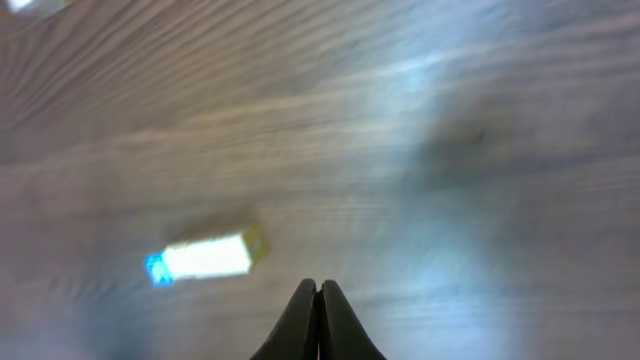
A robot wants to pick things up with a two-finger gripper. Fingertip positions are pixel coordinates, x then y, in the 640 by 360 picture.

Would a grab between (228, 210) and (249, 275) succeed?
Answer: Yes

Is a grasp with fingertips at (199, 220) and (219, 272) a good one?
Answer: Yes

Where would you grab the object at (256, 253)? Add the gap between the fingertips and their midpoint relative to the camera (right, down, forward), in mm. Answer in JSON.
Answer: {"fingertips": [[179, 212], [243, 282]], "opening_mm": 90, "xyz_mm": [-100, 65, 306]}

